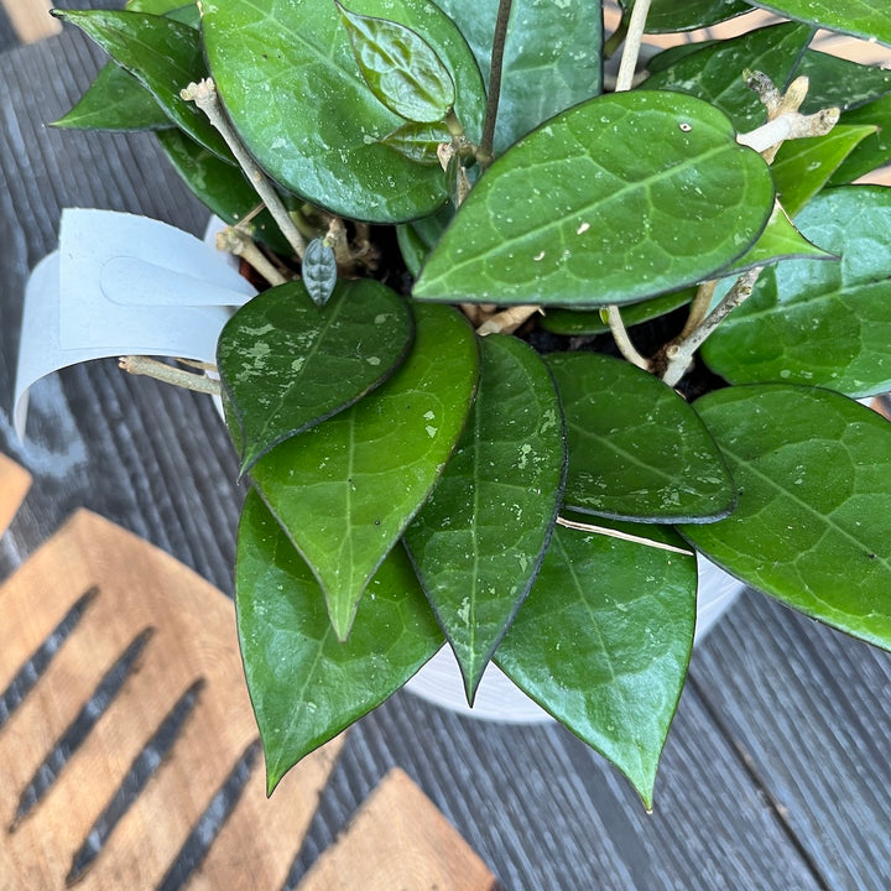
The real-world distance between the small new leaf seen at (418,140) and the white plant tag seen at (121,296) is approximately 3.4 inches.
Looking through the camera, the small new leaf seen at (418,140) is about 11.9 inches away.
Between the plant stem seen at (244,159) and the surface at (25,178), the one closer to the camera is the plant stem seen at (244,159).
Given the surface at (284,99) and the surface at (666,192), the farther one from the lens is the surface at (284,99).
Of the green leaf seen at (491,506) and the surface at (206,693), the more remote from the camera is the surface at (206,693).
The straight-line distance between the plant stem seen at (244,159) and the green leaf seen at (491,506) is 3.8 inches.
